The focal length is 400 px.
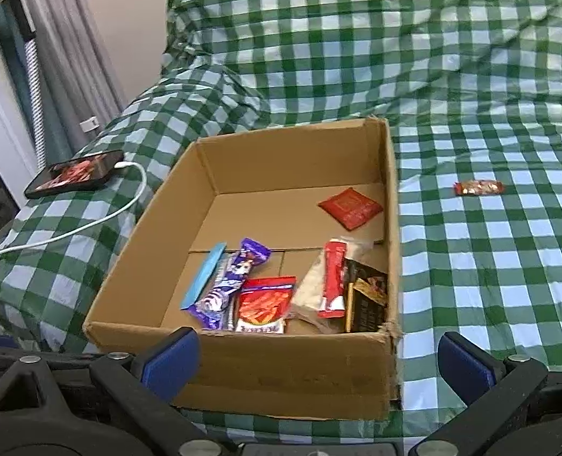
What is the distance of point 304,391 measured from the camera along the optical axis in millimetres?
318

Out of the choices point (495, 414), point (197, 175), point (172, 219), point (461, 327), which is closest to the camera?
point (495, 414)

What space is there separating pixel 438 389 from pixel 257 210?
0.348 metres

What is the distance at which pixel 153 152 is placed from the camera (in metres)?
0.575

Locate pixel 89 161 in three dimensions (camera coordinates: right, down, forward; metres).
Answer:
(-0.272, -0.094, 0.520)

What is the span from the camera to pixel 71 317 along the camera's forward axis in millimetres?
384

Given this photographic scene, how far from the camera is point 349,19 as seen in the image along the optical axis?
2.291 ft

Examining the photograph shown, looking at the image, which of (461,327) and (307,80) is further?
(307,80)

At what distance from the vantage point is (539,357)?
31.1 cm

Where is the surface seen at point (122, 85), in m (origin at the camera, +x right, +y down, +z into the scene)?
(-0.499, -0.442, 1.134)

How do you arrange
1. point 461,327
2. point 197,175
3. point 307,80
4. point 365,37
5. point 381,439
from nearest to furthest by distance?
1. point 381,439
2. point 461,327
3. point 197,175
4. point 365,37
5. point 307,80

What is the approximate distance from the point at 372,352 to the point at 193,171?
1.291 ft

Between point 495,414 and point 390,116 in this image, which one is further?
point 390,116

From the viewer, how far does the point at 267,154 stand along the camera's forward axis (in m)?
0.569

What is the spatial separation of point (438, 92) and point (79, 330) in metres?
0.698

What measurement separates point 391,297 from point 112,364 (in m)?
0.227

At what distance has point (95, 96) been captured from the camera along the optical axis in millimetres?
1025

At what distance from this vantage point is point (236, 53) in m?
0.785

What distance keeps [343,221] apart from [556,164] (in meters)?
0.368

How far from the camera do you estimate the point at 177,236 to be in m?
0.513

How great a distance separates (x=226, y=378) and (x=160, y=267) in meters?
0.189

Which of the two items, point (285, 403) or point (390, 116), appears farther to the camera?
point (390, 116)

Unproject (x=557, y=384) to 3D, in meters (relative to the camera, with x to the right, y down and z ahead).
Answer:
(0.062, 0.036, 0.071)
